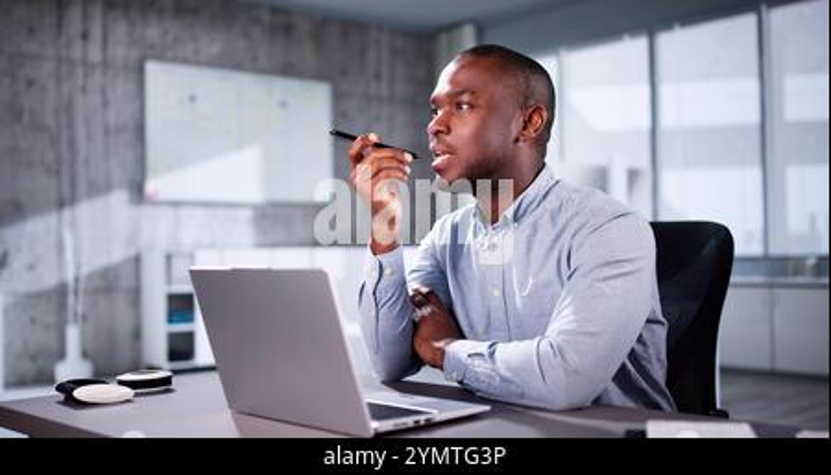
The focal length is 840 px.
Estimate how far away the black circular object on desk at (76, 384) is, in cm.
128.9
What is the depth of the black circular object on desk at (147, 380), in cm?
133.6
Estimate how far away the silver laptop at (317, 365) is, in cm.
101.6
